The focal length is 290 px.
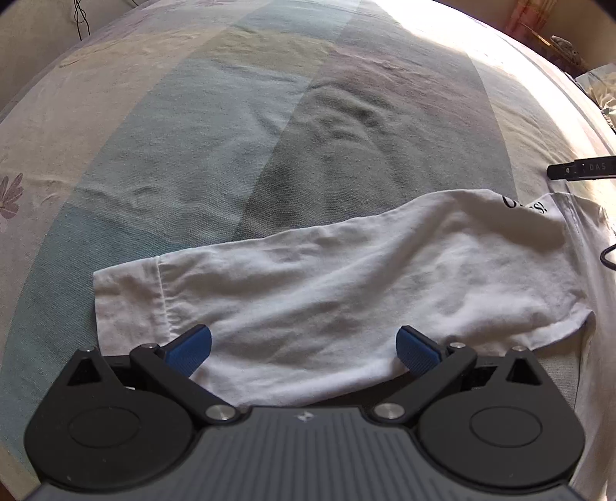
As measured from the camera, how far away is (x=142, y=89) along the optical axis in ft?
0.841

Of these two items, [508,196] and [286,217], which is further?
[508,196]

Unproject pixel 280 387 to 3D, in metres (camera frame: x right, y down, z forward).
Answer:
(-0.014, 0.069, 0.144)

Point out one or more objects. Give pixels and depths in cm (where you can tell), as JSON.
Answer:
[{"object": "thin black cable", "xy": [605, 260]}, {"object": "white T-shirt", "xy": [327, 277], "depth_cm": 17.0}, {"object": "striped bedsheet", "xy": [231, 134], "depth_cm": 22.4}]

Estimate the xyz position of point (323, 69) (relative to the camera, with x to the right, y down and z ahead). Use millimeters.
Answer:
(21, -225, 285)

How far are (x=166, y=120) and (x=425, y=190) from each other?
0.803 feet

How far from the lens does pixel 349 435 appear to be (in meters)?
0.052

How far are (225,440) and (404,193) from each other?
0.206 m

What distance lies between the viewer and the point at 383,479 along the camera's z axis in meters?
0.040

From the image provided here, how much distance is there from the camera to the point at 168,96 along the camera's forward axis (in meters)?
0.247

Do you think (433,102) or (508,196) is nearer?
(508,196)

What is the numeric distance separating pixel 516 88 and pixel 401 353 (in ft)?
1.875

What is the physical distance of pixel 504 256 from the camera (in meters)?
0.188

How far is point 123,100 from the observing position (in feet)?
0.811

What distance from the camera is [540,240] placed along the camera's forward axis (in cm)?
18.8

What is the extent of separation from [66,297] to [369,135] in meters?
0.286

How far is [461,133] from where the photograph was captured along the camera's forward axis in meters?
0.258

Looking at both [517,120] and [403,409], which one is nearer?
[403,409]
